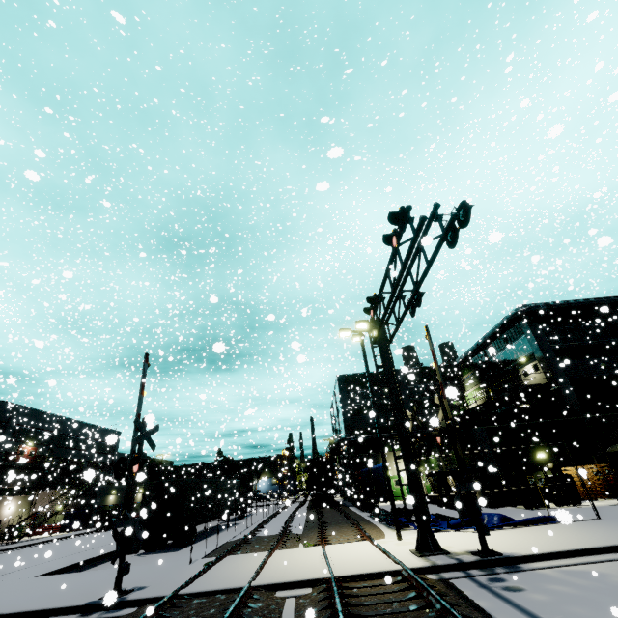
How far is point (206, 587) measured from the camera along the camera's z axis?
9.05 meters

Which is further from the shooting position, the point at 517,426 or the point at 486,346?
the point at 486,346

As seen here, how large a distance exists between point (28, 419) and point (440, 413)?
53611 millimetres

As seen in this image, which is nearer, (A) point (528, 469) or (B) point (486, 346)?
(A) point (528, 469)

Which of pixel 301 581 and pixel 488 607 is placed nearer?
pixel 488 607

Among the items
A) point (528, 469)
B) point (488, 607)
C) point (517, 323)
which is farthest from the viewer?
point (517, 323)

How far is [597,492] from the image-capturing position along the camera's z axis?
2020cm

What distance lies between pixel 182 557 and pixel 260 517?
21530mm

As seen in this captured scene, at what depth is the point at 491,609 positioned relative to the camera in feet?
21.4

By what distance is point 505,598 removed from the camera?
7012mm

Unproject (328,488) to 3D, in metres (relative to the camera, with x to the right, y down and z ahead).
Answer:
(2.28, 20.65, 35.62)

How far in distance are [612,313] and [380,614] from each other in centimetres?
3416

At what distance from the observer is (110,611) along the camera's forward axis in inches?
339

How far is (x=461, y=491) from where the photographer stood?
1053 centimetres

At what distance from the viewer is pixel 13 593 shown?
10.9 m

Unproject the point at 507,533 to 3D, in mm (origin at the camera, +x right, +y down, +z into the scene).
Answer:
(7827, 8855, 12188)

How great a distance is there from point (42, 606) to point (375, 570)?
9.63 m

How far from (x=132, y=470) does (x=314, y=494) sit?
29.2 meters

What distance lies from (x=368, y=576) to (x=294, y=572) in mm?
2475

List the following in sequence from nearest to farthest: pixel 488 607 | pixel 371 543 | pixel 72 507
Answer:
pixel 488 607
pixel 371 543
pixel 72 507

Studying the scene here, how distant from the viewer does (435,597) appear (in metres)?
6.51

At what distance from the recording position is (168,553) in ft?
61.4

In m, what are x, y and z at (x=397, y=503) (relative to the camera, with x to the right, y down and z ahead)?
(9.17, 20.19, 32.06)
